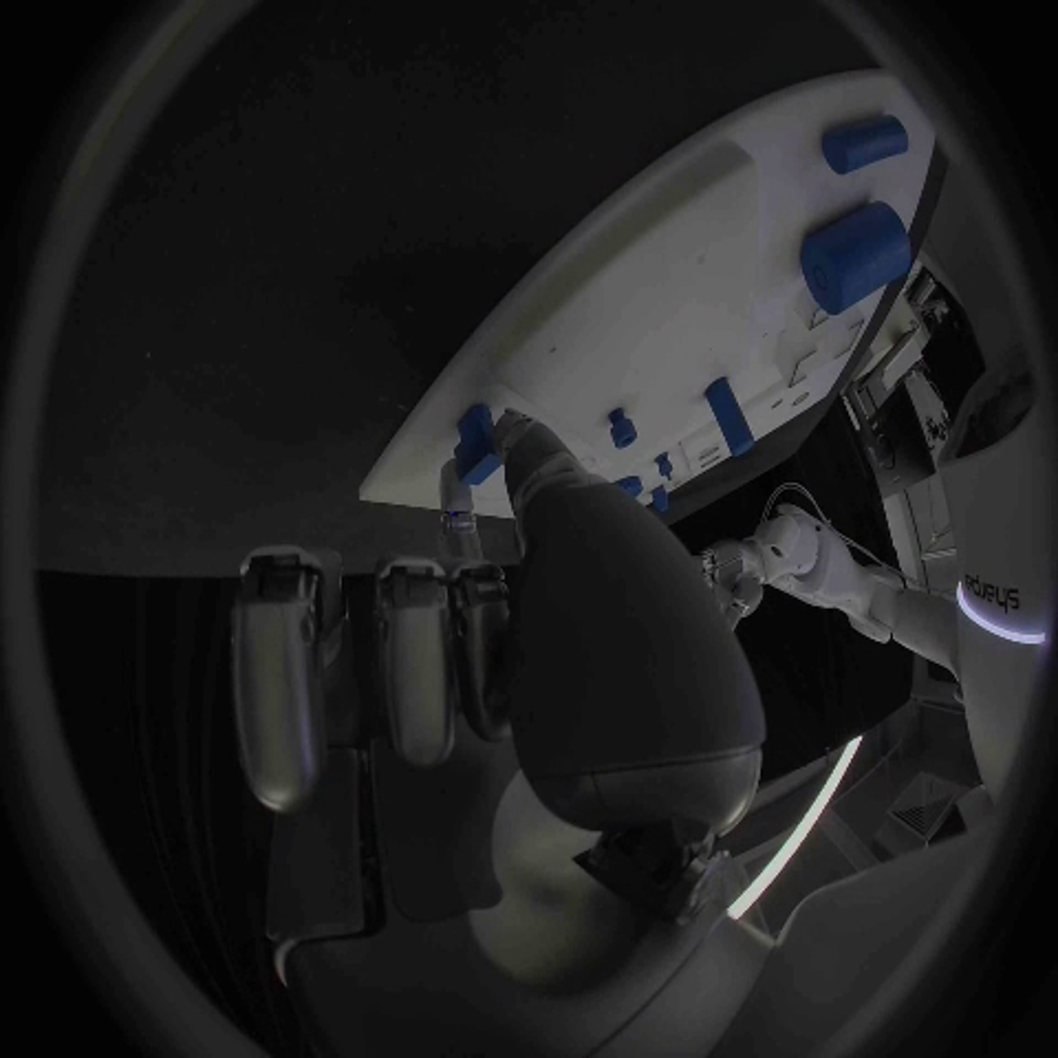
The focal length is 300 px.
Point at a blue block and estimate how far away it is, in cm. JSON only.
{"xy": [737, 430], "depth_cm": 14.3}
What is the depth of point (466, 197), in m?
0.07
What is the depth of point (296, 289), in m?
0.07
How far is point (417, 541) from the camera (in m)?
0.27
